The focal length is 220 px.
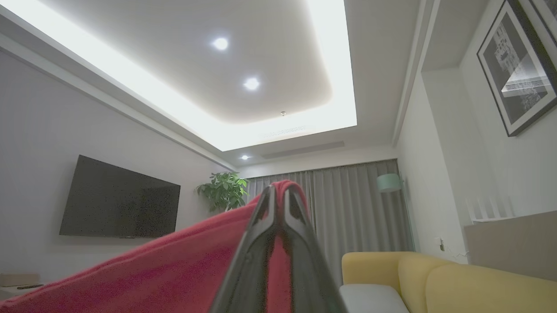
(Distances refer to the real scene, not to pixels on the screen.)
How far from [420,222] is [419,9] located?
6.913 ft

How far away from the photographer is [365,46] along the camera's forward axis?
190.1 cm

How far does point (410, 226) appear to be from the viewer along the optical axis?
120.07 inches

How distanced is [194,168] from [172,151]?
0.469 meters

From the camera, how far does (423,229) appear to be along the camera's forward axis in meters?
2.370

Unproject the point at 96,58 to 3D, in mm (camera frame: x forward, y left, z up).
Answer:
(2176, 1815, 982)

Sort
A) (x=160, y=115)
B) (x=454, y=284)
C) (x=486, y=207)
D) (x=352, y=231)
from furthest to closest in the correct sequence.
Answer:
(x=352, y=231), (x=160, y=115), (x=486, y=207), (x=454, y=284)

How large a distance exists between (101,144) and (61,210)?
755 millimetres

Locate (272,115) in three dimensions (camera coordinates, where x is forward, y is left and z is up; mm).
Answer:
(3094, 84, 563)

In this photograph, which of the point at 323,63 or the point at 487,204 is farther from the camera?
the point at 323,63

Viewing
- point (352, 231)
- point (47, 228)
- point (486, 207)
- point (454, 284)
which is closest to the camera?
point (454, 284)

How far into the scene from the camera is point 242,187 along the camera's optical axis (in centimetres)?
368.6

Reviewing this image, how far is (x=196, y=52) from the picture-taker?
2.117m

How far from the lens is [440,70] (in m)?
1.787

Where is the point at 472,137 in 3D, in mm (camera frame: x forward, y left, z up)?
(1531, -1382, 137)

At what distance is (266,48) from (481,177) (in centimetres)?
196.8

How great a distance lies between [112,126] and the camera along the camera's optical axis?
2398 mm

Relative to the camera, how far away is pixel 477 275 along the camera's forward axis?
0.750m

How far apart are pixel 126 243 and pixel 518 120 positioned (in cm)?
328.2

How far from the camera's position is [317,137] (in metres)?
3.389

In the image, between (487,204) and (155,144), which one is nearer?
(487,204)

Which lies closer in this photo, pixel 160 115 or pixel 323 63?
pixel 323 63

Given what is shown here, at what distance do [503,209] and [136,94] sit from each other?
3446 millimetres
